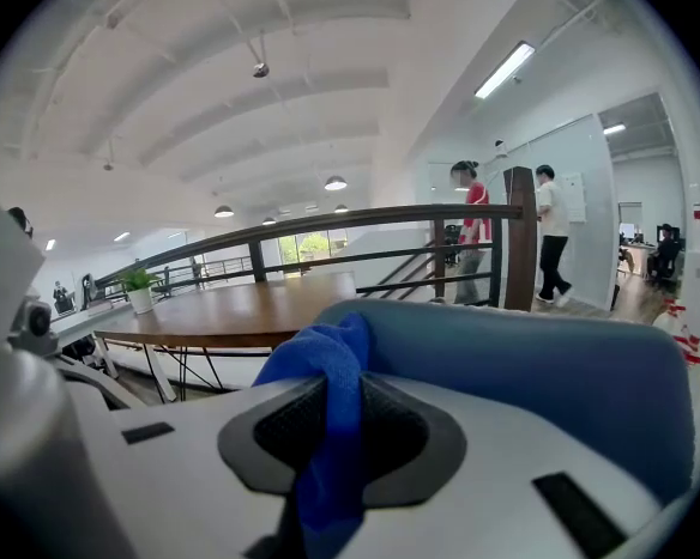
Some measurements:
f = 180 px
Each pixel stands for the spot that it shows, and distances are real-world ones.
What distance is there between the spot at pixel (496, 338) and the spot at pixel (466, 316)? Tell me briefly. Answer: Roughly 1.9 cm in a straight line.
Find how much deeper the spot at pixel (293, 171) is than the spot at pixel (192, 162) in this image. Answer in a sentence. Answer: The gap is 161.5 cm.
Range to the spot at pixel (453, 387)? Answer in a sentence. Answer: The spot at pixel (453, 387) sits about 7.9 cm away.
